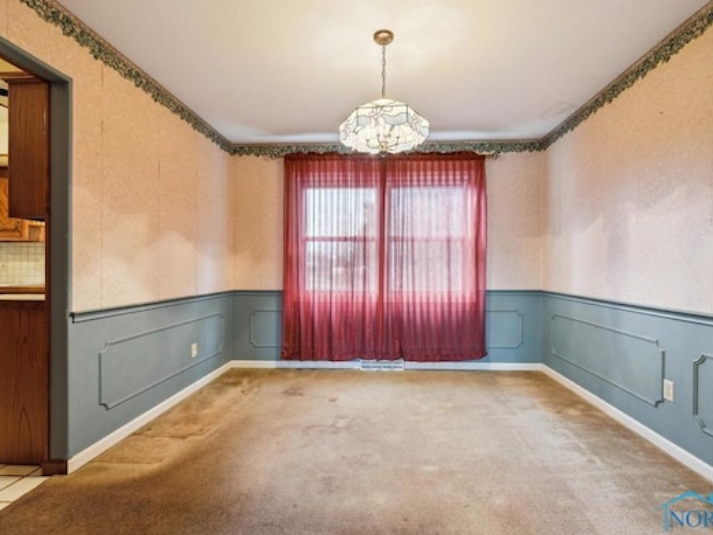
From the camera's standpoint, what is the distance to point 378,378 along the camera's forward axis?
4.26m

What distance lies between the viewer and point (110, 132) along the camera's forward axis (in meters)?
2.69

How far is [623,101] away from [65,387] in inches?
168

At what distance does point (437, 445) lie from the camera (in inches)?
104

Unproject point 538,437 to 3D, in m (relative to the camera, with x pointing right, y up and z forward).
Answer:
(1.30, -1.21, 2.74)

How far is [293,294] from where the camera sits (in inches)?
183

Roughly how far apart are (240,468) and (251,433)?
0.52 m

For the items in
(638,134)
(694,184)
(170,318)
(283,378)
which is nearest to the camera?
(694,184)

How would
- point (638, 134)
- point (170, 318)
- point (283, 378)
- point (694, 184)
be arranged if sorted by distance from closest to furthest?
point (694, 184) < point (638, 134) < point (170, 318) < point (283, 378)

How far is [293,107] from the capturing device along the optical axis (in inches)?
143

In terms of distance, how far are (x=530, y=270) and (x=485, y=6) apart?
313 centimetres

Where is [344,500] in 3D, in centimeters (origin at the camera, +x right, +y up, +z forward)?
(-6, -120, 203)

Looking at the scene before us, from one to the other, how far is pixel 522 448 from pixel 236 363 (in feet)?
11.1

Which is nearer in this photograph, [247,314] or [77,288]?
[77,288]

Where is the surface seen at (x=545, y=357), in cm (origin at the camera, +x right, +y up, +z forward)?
(219, -105, 443)

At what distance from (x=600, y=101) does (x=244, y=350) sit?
4471 millimetres

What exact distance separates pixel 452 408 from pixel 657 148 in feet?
8.08

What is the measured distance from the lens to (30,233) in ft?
15.1

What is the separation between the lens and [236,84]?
3195mm

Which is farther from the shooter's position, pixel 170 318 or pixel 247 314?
pixel 247 314

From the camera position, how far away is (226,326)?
15.3 feet

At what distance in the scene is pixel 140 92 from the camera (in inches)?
119

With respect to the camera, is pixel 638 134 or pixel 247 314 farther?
pixel 247 314
